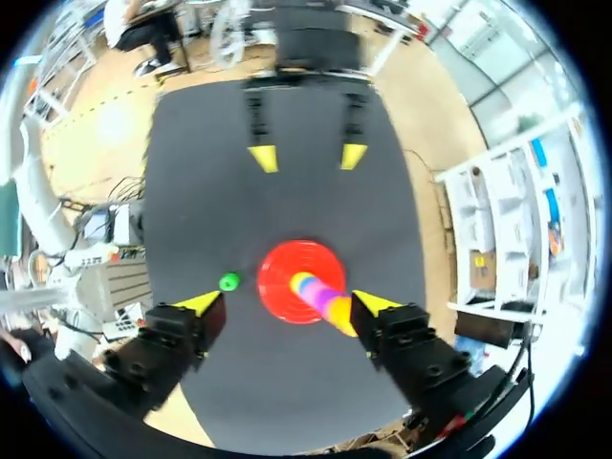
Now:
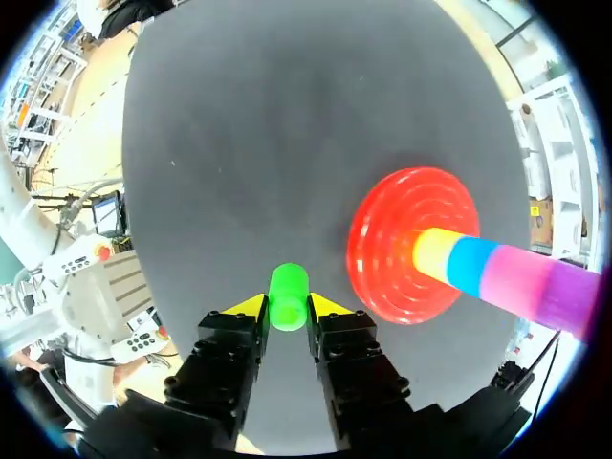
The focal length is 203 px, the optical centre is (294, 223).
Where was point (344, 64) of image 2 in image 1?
[275, 175]
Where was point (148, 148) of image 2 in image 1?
[162, 204]
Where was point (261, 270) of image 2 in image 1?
[216, 281]
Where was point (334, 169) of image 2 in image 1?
[256, 238]
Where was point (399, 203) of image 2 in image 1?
[284, 258]
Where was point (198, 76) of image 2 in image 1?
[195, 166]
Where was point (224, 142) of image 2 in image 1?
[205, 215]
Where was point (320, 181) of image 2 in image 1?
[249, 243]
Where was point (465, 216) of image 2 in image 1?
[331, 268]
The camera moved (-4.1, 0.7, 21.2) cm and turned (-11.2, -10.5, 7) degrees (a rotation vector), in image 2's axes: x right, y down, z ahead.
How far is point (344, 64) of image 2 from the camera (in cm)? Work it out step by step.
In image 1: (275, 175)
Lens distortion: too large to triangulate
Depth ≈ 17.4 cm
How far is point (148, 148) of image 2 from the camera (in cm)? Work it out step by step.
In image 1: (162, 204)
Lens distortion: too large to triangulate
Depth ≈ 19.0 cm
